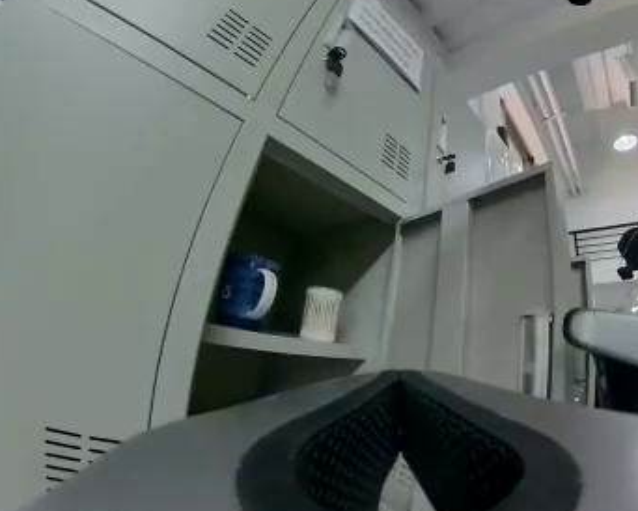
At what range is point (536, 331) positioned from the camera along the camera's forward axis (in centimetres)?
19.4

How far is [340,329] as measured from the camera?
495 mm

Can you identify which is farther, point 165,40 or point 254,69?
point 254,69

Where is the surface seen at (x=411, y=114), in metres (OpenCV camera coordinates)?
(0.167, -0.273, 0.483)

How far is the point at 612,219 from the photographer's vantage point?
3.78 meters

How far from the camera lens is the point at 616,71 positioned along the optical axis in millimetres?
2305

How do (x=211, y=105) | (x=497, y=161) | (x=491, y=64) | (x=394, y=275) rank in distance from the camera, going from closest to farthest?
(x=211, y=105)
(x=394, y=275)
(x=497, y=161)
(x=491, y=64)

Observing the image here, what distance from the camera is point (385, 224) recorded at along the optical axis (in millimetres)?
464

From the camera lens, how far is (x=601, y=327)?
0.11 meters

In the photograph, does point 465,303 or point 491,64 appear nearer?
point 465,303

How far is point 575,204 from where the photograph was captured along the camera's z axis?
4.53 metres

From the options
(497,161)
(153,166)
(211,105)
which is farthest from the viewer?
(497,161)

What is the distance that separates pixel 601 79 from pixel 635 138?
1.92m

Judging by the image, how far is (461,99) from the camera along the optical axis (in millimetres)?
637

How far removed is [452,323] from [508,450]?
0.26 meters

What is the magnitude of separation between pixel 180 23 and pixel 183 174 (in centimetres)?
17.4

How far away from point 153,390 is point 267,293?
0.522ft

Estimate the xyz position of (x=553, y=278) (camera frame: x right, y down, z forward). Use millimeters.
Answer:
(197, 24, 188)

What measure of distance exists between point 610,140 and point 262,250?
6877mm

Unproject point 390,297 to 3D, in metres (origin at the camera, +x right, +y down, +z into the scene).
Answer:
(0.104, 0.064, 0.407)

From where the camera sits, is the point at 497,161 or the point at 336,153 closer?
the point at 336,153

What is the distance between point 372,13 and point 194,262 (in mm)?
546

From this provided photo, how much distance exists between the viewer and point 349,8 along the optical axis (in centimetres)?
40.7
